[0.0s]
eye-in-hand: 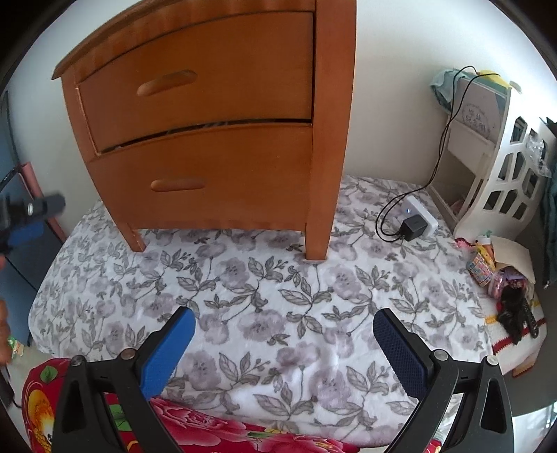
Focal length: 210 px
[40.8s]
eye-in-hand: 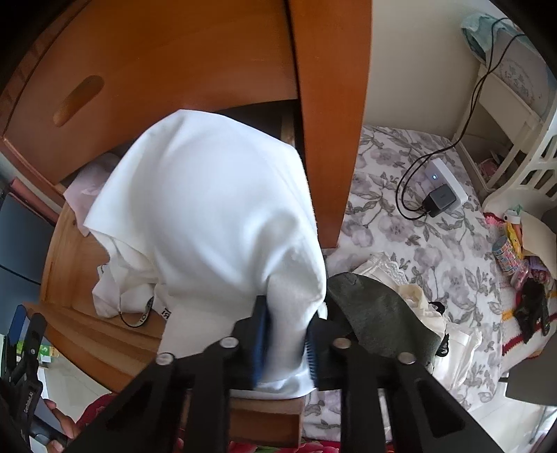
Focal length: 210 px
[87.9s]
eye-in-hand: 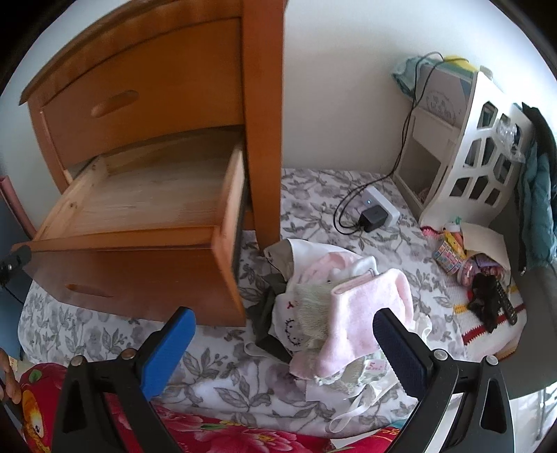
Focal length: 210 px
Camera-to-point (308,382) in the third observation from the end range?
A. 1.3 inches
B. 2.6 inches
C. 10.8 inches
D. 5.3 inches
C.
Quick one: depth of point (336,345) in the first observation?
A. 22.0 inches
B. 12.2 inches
B.
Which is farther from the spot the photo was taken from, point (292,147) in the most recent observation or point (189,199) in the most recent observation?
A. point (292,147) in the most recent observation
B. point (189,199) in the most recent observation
A.
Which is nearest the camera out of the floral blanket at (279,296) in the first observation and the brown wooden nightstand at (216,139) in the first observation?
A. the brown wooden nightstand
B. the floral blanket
A.
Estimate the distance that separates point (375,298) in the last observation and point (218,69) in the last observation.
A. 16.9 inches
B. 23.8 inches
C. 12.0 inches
C.
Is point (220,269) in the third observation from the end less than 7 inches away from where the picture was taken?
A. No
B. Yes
A.
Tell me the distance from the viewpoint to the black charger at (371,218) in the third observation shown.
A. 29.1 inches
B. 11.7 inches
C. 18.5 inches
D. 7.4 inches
C.
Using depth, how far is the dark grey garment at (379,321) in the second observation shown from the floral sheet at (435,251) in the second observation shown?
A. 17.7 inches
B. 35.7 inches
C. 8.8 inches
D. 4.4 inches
C.
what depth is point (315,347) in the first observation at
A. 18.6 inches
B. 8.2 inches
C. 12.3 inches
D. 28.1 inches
C.
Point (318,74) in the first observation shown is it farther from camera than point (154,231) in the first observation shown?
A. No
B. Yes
A.
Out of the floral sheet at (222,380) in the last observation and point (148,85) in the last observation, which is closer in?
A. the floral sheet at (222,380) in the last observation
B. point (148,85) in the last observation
B.
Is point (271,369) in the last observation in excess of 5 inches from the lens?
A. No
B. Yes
B.
